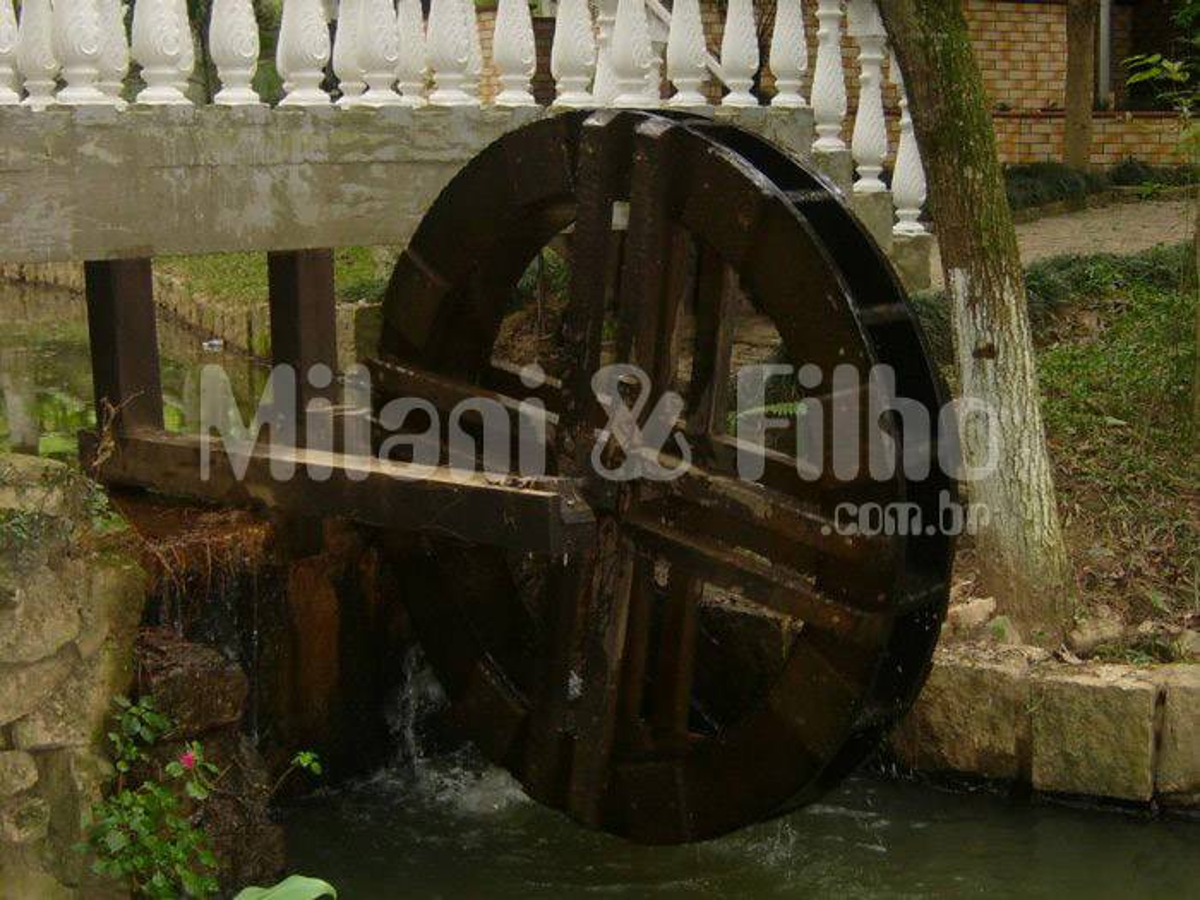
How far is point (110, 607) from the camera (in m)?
4.809
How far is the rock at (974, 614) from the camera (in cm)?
600.8
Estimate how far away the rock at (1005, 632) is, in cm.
594.1
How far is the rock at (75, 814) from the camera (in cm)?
457.8
